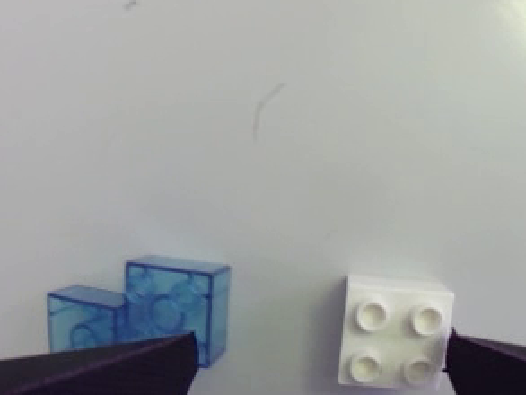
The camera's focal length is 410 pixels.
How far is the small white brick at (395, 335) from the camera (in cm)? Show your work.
Real size ≈ 3.4 cm
Endpoints: (391, 386), (401, 280)
Apparent size = √((401 - 391)² + (386 - 280)²) = 106 px
Distance from the camera = focal length × real size / apparent size = 410 × 3.4 / 106 = 13.2 cm
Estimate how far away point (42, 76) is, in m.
0.138
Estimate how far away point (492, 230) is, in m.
0.129
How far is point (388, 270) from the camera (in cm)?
13.2
